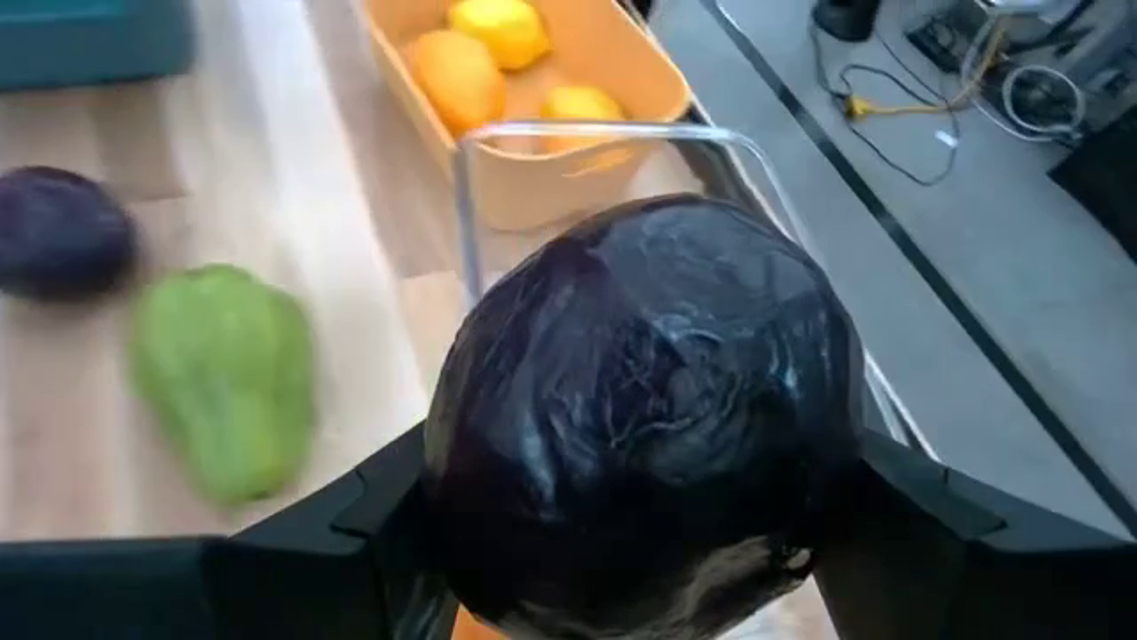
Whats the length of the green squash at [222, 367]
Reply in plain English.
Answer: Along its longest axis, the green squash at [222, 367] measures 10.0 cm.
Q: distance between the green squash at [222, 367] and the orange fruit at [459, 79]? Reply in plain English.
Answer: Between the green squash at [222, 367] and the orange fruit at [459, 79], the distance is 21.0 cm.
